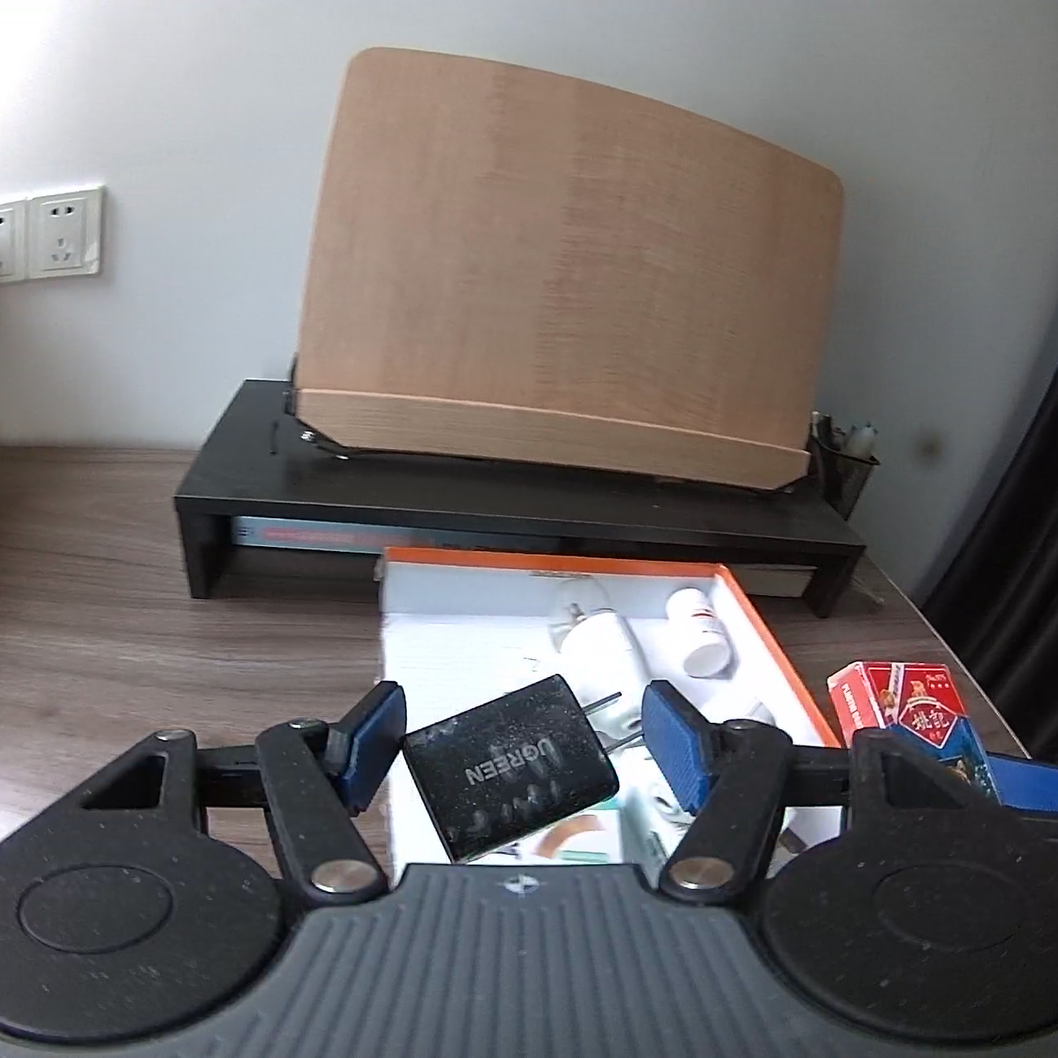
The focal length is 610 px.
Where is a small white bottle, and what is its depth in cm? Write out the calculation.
Location: (701, 644)
Edges: (673, 643), (720, 622)
Apparent size = √((720 − 673)² + (643 − 622)²) = 51 px
Actual size ≈ 3.3 cm
Distance from the camera = focal length × actual size ÷ apparent size = 610 × 3.3 ÷ 51 = 39.5 cm
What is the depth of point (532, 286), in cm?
36.9
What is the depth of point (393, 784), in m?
0.276
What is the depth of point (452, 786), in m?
0.119
